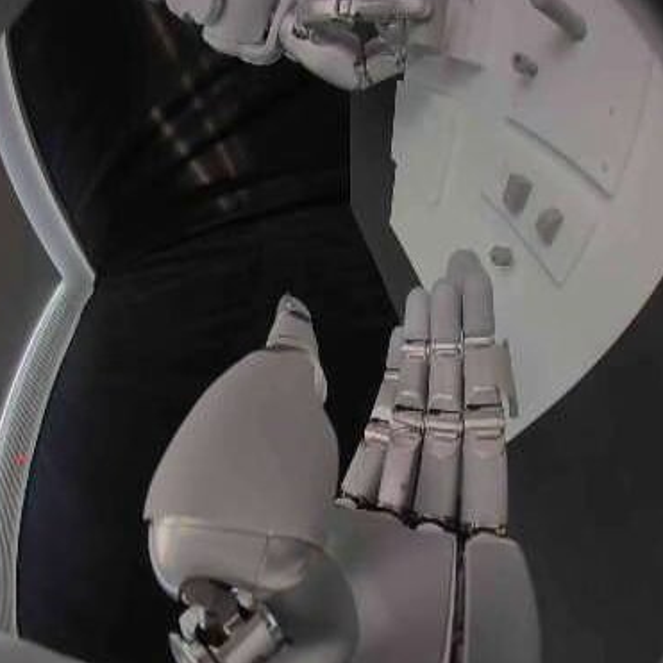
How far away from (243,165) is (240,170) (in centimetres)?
3.6

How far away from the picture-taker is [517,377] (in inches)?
7.47

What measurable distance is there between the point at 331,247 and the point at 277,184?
1.614ft

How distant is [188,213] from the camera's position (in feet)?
4.602

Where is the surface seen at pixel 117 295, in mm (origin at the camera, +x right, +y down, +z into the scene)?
(-1426, -241, 1267)

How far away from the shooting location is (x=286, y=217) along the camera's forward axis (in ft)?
4.787

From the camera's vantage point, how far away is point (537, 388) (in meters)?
0.173

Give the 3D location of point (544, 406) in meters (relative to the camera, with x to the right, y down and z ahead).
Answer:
(0.192, 0.047, 0.167)

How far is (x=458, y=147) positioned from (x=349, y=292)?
2.890ft

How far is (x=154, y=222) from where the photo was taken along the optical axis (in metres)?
1.380

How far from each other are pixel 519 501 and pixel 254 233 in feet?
4.965

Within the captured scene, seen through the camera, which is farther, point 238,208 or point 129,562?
point 238,208

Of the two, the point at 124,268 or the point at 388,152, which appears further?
the point at 124,268

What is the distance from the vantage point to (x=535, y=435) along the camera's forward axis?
18.1cm

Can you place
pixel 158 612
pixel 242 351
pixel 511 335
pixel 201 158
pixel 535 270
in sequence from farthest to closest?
pixel 201 158 > pixel 242 351 > pixel 158 612 > pixel 511 335 > pixel 535 270

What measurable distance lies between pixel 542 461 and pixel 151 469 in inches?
41.49

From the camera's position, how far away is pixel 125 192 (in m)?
1.214

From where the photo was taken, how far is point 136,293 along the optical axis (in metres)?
1.243

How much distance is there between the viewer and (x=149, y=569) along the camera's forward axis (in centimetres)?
50.9

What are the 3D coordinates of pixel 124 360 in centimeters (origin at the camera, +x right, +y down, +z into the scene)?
(-105.6, 8.3, 97.8)

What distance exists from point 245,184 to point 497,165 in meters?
1.482

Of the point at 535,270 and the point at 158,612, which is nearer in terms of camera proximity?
the point at 535,270

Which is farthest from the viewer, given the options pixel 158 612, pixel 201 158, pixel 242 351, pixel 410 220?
pixel 201 158
